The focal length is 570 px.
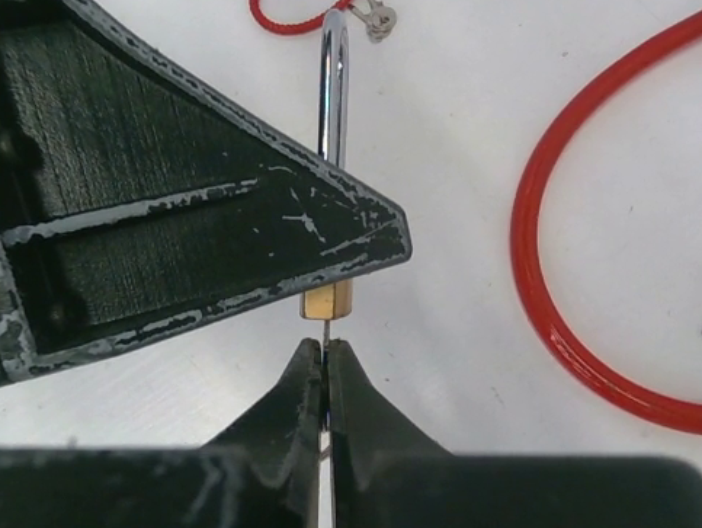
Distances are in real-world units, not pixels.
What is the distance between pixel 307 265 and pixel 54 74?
5.9 centimetres

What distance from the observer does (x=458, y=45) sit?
1.030ft

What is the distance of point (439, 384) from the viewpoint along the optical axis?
0.861 ft

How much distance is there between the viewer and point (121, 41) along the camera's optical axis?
0.10 m

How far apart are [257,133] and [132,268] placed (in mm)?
36

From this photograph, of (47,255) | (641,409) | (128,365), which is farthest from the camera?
(128,365)

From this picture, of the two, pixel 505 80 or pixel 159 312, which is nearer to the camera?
pixel 159 312

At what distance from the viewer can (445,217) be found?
0.938 feet

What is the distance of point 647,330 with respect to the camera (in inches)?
10.09

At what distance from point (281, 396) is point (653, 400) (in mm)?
199

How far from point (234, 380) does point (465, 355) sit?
0.11 metres

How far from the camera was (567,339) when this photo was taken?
0.25 meters

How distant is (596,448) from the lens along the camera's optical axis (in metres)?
0.24

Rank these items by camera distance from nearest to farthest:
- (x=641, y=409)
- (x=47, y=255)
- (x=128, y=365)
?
(x=47, y=255) < (x=641, y=409) < (x=128, y=365)

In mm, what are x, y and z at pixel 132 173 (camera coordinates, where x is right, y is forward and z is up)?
(-41, 106, 17)

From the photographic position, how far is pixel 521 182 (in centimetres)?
27.9

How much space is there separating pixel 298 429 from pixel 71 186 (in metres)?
0.06

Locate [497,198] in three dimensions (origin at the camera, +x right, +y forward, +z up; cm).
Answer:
(7.3, 28.5, 3.2)

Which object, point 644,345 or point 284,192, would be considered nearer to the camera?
point 284,192

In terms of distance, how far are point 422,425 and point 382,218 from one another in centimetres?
16.1

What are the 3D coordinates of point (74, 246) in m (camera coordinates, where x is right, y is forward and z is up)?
(-0.051, 0.102, 0.003)

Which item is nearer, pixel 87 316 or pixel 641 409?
pixel 87 316

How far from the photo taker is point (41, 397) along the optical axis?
0.29m
